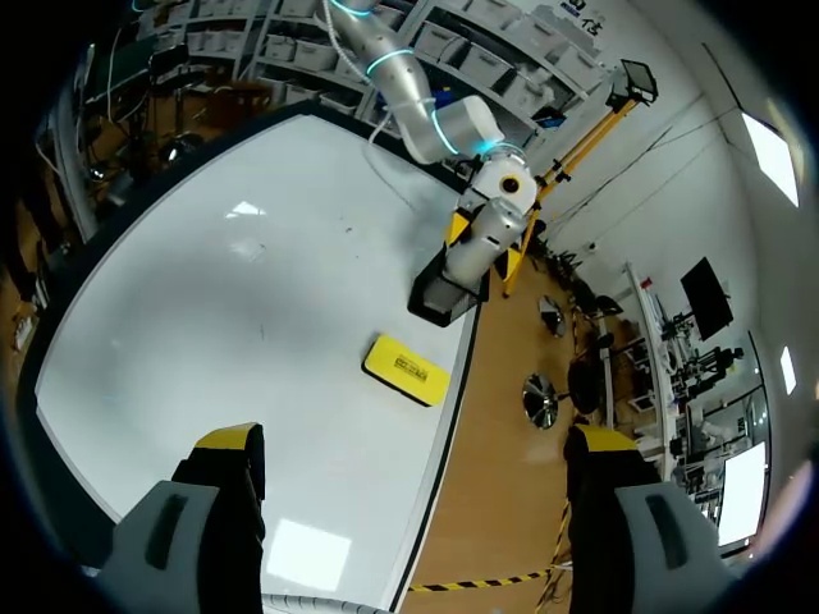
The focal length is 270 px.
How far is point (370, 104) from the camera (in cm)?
144.3
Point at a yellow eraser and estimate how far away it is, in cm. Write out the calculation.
Location: (390, 363)
Endpoints: (370, 349), (445, 396)
Span in pixels = √((445 - 370)² + (396 - 349)²) = 89 px
Actual span ≈ 11.5 cm
Depth = focal length · actual span / span in pixels = 270 · 11.5 / 89 = 34.9 cm
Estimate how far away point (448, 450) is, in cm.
33.4
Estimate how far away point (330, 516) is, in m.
0.226
